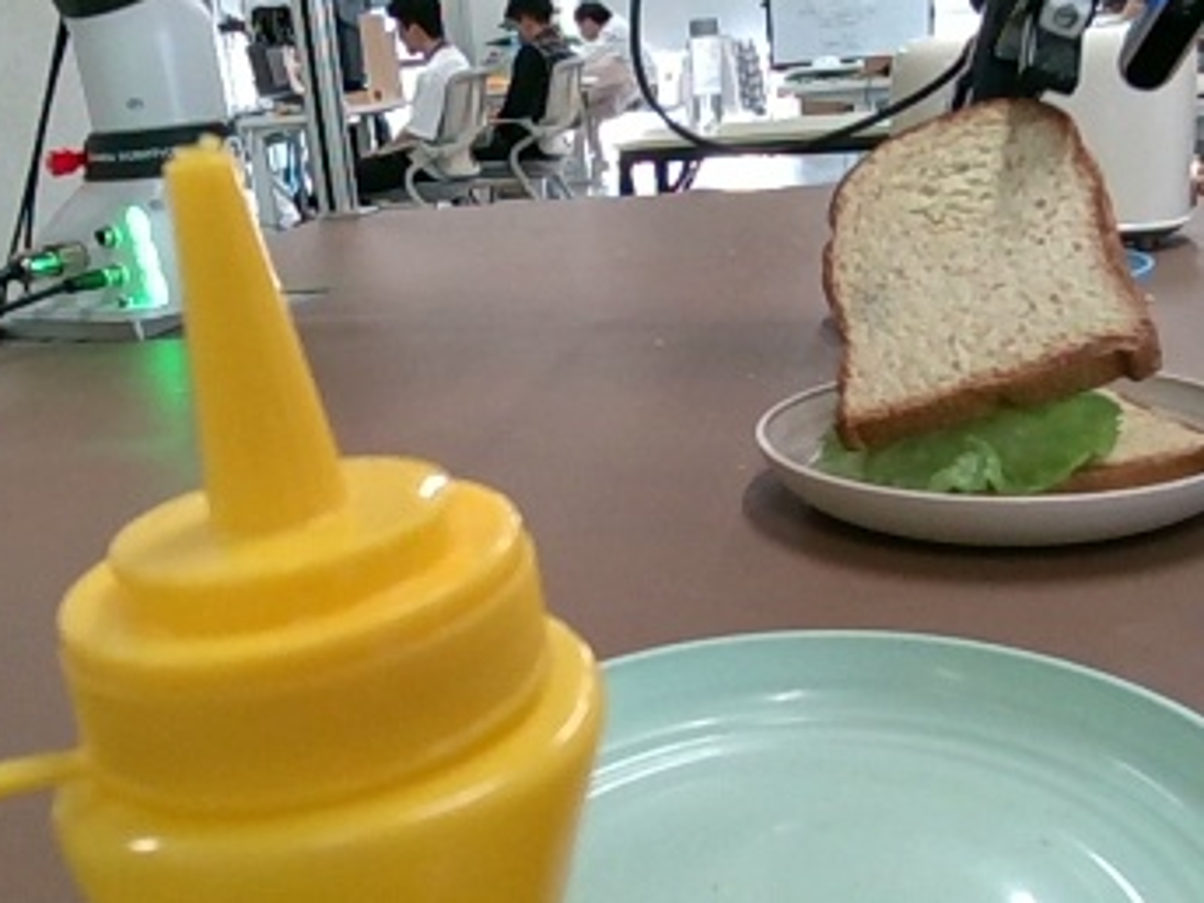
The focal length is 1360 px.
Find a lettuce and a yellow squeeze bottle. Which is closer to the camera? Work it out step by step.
Lettuce: at (1023, 449), depth ~ 49.1 cm
Yellow squeeze bottle: at (337, 712), depth ~ 8.9 cm
Depths: 8.9 < 49.1
Answer: yellow squeeze bottle
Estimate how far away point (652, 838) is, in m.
0.32
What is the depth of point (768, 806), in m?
0.32
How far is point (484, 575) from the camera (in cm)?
9.4
